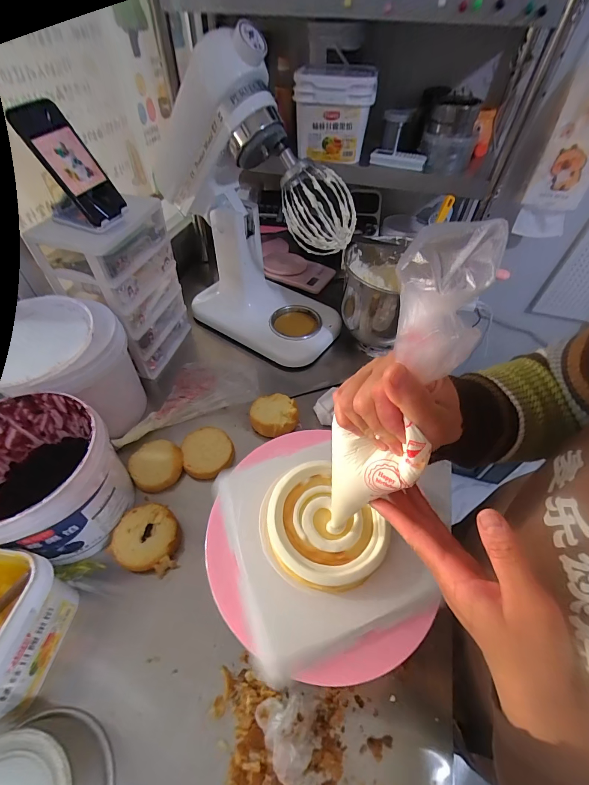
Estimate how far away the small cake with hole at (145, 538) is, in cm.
51.5
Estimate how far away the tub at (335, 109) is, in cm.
73.0
